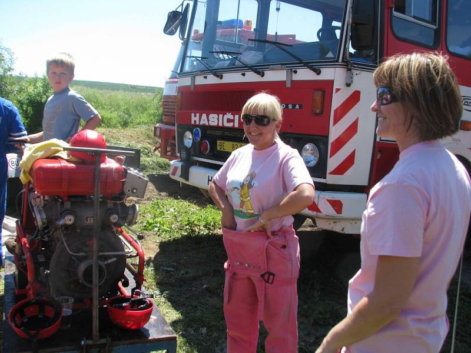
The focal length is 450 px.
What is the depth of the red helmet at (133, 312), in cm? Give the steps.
Endpoints: (106, 306), (154, 306)
Physical size ≈ 28.7 cm
Size in pixels = 154 - 106 = 48 px
Depth = focal length · physical size / size in pixels = 450 · 28.7 / 48 = 269.1 cm
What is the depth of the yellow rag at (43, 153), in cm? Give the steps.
Endpoints: (20, 171), (68, 143)
Physical size ≈ 35.5 cm
Size in pixels = √((68 - 20)² + (171 - 143)²) = 56 px
Depth = focal length · physical size / size in pixels = 450 · 35.5 / 56 = 285.3 cm
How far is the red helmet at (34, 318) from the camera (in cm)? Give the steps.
Endpoints: (7, 318), (61, 318)
Physical size ≈ 31.9 cm
Size in pixels = 61 - 7 = 54 px
Depth = focal length · physical size / size in pixels = 450 · 31.9 / 54 = 265.8 cm
